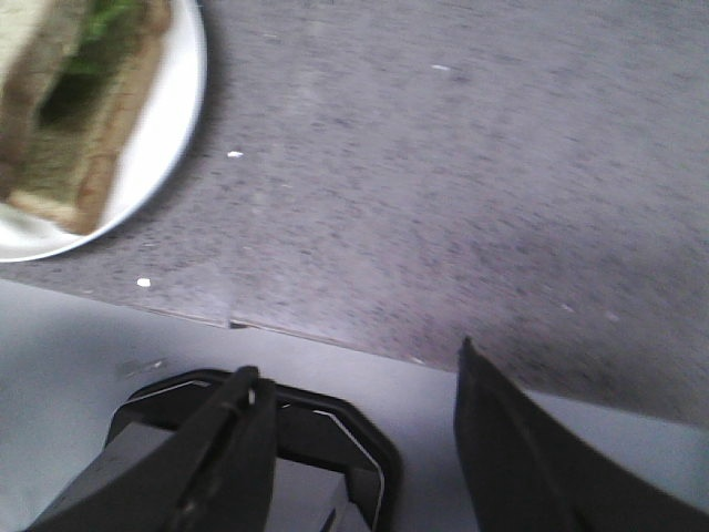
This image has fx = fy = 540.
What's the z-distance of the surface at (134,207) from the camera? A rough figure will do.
27 cm.
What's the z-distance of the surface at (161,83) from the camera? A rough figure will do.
29 cm.
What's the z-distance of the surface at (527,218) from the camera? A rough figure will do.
26 cm.
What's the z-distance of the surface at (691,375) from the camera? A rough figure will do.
25 cm.
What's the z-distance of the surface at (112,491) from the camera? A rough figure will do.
8 cm.
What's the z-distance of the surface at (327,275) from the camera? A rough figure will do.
27 cm.
